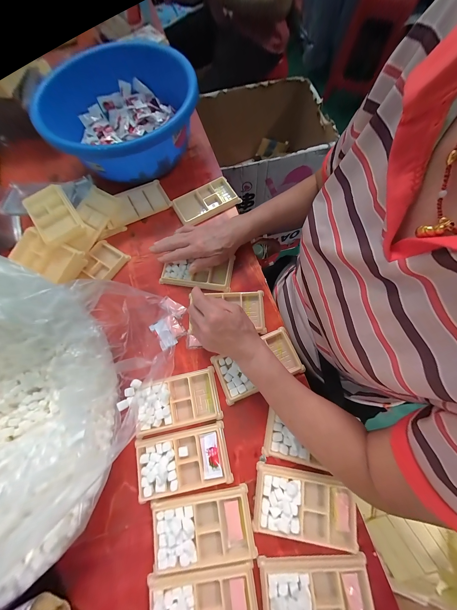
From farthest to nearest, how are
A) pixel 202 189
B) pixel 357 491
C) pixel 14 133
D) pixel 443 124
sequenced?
pixel 14 133 > pixel 202 189 > pixel 357 491 > pixel 443 124

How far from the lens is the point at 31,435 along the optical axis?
293 mm

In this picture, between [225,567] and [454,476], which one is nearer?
[454,476]

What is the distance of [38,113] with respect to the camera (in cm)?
36.7

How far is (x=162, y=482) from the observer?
0.30 m

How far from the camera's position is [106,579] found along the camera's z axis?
277mm

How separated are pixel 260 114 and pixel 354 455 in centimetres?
114.3

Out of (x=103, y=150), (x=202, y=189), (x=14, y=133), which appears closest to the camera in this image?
(x=103, y=150)

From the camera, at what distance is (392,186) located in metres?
0.17

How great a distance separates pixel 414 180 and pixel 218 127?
836 mm

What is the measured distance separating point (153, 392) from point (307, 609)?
0.33 metres

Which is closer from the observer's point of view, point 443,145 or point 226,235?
point 443,145

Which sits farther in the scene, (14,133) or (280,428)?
(14,133)

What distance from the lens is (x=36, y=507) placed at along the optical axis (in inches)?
9.99

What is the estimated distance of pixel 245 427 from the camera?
1.053ft

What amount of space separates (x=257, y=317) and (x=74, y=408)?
31.9 centimetres

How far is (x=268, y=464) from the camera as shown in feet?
1.00

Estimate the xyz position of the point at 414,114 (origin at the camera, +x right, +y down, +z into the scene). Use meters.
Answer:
(0.137, -0.140, 0.151)

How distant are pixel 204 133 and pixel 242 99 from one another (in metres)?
0.41

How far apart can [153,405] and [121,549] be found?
0.608 feet

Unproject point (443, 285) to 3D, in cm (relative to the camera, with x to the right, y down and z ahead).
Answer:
(15.6, -1.4, 14.9)

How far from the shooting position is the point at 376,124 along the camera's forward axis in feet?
0.67

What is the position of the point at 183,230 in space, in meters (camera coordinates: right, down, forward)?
(-0.084, -0.140, 0.387)
